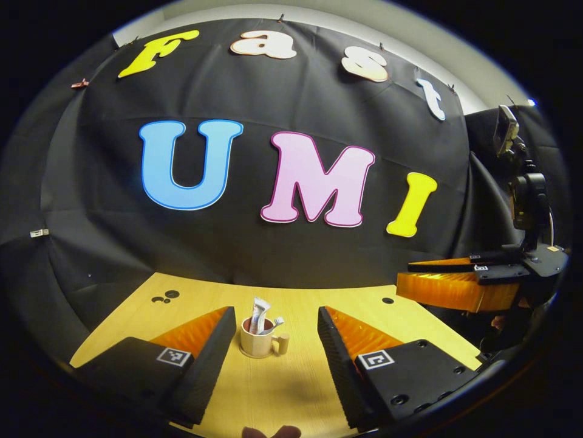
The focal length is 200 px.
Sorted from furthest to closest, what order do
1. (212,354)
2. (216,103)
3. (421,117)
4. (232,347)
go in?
(421,117) → (216,103) → (232,347) → (212,354)

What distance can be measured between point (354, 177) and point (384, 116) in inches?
11.67

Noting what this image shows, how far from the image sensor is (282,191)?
57.8cm

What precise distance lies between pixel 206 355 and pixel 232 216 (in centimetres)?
54.0

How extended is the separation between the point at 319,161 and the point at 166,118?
51.2cm

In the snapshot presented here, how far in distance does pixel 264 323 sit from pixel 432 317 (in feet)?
2.33

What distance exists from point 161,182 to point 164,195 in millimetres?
48

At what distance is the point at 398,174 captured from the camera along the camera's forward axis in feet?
2.07

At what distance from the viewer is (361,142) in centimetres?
57.8

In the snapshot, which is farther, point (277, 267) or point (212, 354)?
point (277, 267)

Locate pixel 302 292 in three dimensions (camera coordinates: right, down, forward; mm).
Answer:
(47, 343, 746)

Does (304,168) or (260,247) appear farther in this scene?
(260,247)

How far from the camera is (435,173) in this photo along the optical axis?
64.3 cm

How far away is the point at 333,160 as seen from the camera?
0.58 meters

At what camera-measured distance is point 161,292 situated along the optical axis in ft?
1.79

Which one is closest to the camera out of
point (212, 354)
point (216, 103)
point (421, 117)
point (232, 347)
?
point (212, 354)

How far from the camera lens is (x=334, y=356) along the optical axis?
0.273 ft

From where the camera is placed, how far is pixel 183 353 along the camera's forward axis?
6.2 centimetres

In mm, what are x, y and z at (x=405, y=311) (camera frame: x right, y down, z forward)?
(486, 430, 629)

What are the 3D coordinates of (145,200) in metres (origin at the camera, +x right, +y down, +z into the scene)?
(-0.478, -0.074, 0.507)

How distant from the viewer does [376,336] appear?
92 millimetres

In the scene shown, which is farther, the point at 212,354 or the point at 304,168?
the point at 304,168

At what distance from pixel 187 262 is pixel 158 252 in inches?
4.88
